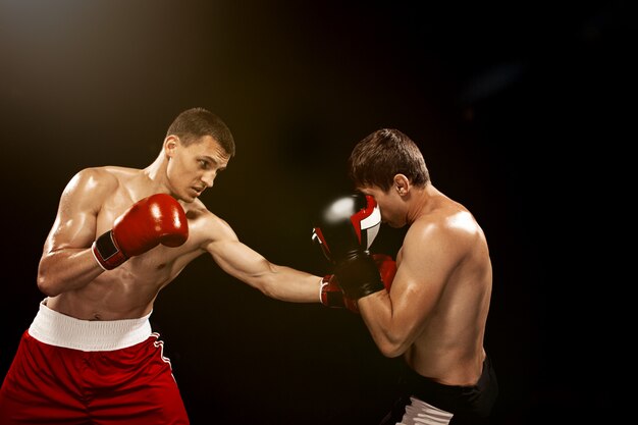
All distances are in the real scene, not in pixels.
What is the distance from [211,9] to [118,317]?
1.69 meters

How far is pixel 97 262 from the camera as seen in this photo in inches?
70.6

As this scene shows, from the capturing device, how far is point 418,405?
1762 mm

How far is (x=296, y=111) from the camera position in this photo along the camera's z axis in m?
2.68

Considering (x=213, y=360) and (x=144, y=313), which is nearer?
(x=144, y=313)

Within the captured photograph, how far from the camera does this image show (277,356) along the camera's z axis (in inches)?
106

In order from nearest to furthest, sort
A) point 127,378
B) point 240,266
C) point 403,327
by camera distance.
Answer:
point 403,327 → point 127,378 → point 240,266

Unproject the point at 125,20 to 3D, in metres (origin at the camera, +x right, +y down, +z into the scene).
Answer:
(-1.03, -1.02, 2.53)

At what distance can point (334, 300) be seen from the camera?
2148mm

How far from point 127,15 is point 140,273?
4.60 ft

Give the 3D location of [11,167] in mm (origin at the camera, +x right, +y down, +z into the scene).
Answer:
(-1587, -232, 2451)

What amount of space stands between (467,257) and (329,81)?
142 cm

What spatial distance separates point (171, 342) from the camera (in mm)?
2559

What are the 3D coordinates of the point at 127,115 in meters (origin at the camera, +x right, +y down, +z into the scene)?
(-1.01, -0.51, 2.52)

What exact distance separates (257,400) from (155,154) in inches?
57.5

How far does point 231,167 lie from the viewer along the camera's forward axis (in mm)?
2641

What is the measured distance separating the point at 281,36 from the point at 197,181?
1002mm

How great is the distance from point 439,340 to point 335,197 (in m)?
0.70

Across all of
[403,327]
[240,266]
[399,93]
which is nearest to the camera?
[403,327]

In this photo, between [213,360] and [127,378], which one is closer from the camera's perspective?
[127,378]

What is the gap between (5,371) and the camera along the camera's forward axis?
253 centimetres

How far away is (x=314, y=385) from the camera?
2.70m
